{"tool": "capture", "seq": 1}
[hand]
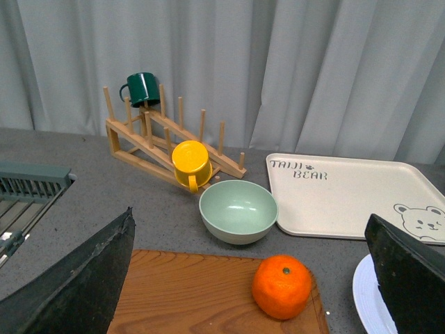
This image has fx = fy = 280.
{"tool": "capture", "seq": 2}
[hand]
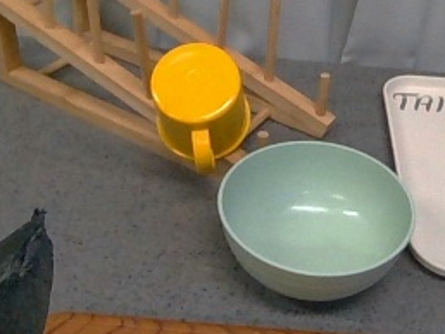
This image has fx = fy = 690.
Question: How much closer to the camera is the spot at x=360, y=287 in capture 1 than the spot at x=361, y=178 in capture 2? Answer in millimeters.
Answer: 138 millimeters.

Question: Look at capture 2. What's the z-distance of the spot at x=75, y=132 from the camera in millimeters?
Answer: Approx. 638 millimeters.

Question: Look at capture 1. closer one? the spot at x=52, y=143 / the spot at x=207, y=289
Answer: The spot at x=207, y=289.

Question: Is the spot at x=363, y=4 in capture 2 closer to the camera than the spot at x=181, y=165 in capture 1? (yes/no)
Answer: No.

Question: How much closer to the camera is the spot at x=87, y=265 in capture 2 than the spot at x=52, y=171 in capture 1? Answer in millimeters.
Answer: 109 millimeters.

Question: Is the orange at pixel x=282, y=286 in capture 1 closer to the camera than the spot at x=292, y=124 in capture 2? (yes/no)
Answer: Yes.

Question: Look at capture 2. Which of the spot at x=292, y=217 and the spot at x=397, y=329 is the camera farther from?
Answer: The spot at x=292, y=217.

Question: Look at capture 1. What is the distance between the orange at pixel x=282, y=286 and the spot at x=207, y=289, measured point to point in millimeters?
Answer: Approx. 113 millimeters.

